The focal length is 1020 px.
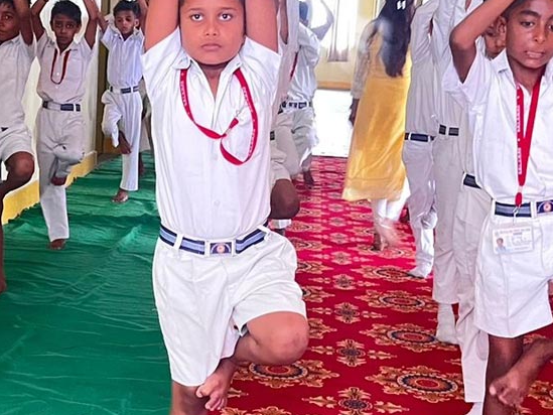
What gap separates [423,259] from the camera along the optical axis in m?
6.16

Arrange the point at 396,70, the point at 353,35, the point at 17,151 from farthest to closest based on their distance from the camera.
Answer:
1. the point at 353,35
2. the point at 396,70
3. the point at 17,151

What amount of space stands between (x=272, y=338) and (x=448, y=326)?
2.46 metres

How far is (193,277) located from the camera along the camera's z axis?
2584 millimetres

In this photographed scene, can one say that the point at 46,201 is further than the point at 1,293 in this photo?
Yes

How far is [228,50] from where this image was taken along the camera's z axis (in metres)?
2.56

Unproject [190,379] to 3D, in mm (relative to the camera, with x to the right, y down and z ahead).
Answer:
(-222, 445, 2646)

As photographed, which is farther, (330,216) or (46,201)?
(330,216)

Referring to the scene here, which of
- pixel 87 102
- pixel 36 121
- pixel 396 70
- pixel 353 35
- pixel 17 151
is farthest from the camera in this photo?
pixel 353 35

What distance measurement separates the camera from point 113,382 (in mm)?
3995

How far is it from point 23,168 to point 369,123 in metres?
2.29

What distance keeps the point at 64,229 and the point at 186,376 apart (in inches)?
154

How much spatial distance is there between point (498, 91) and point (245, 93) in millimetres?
790

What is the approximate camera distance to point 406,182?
6.52 m

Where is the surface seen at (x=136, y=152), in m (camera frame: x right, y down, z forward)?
(-1.23, -0.48, 8.93)

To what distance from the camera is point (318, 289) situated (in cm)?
577

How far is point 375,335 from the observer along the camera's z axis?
491 cm

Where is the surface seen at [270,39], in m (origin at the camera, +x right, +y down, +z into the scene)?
(-0.02, -0.43, 2.61)

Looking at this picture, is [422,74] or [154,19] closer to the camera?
[154,19]

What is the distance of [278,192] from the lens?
4395mm

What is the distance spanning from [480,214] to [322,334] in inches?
45.5

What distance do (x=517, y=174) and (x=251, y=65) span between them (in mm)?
834

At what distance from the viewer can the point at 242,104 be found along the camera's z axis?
2571 millimetres
